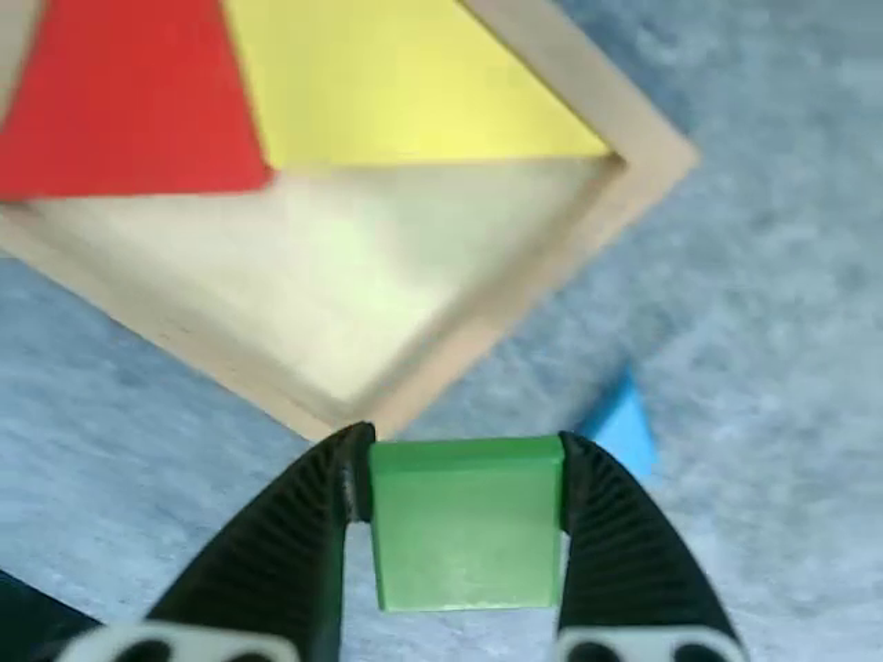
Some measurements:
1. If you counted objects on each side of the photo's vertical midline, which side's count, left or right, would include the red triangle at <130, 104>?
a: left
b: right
a
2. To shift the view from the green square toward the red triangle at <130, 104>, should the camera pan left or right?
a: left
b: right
a
